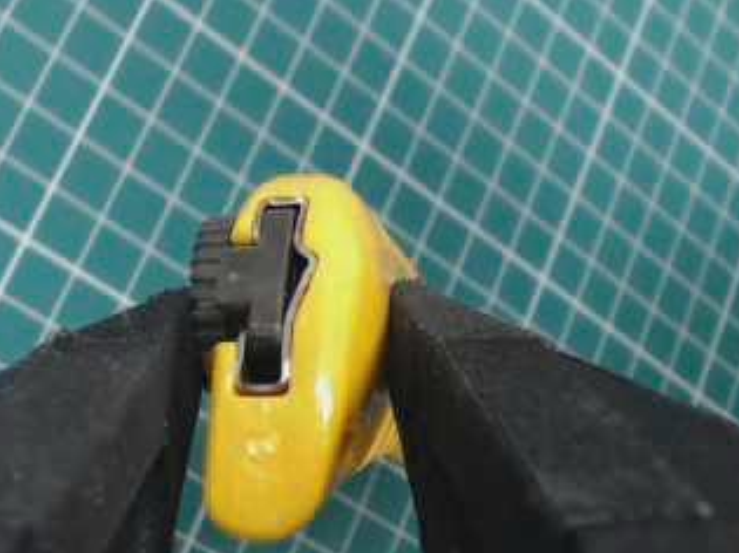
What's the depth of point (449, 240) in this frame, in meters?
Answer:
about 0.308 m
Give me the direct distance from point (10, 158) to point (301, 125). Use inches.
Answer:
about 2.3 in
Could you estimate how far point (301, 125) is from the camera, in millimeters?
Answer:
about 287 mm
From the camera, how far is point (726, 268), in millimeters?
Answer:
about 357 mm
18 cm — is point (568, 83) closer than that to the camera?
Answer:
nope
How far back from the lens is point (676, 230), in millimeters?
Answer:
about 347 mm
